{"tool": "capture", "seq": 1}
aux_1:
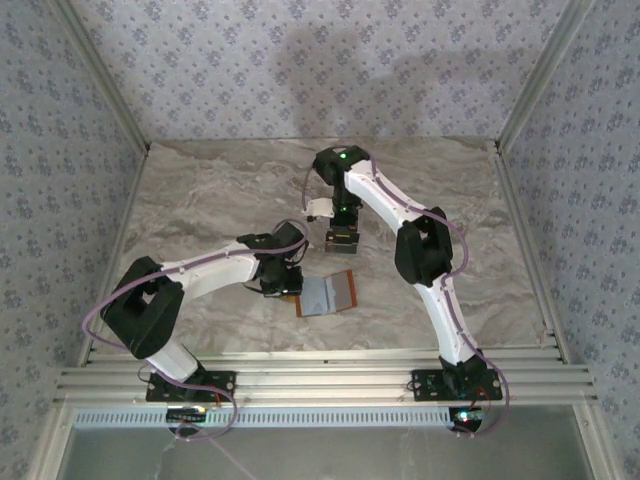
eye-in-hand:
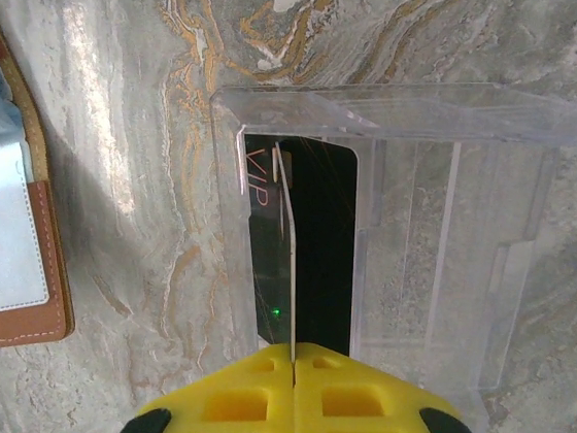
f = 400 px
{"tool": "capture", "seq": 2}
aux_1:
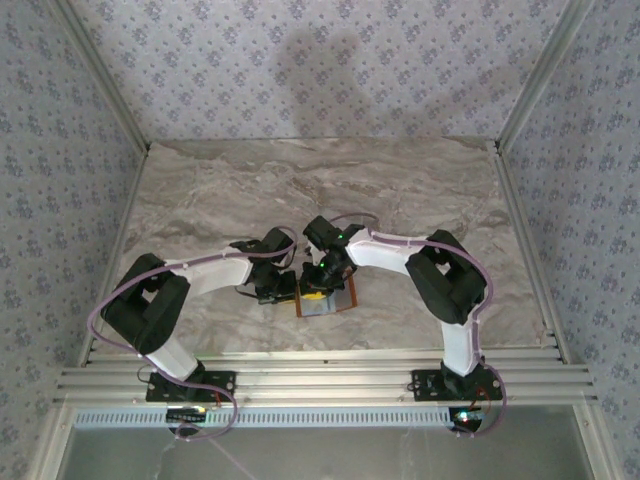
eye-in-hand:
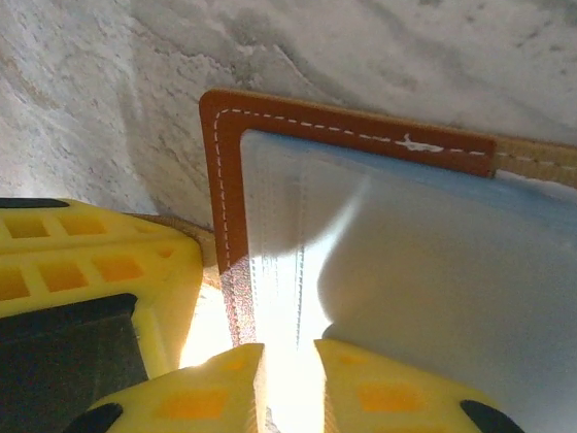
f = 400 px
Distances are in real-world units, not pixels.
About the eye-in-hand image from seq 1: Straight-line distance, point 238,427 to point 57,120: 5 inches.
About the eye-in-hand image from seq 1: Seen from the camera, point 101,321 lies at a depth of 7 inches.
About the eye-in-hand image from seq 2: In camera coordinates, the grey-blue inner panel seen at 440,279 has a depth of 3 inches.
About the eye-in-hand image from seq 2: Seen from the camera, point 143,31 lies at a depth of 3 inches.
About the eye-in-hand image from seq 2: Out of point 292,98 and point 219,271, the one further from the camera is point 219,271.
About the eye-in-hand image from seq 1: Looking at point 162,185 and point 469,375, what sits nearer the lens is point 162,185.
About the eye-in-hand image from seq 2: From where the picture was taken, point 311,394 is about 4 inches away.
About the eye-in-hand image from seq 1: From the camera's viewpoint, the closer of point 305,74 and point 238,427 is point 238,427.
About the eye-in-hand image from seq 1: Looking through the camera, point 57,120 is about 6 inches away.
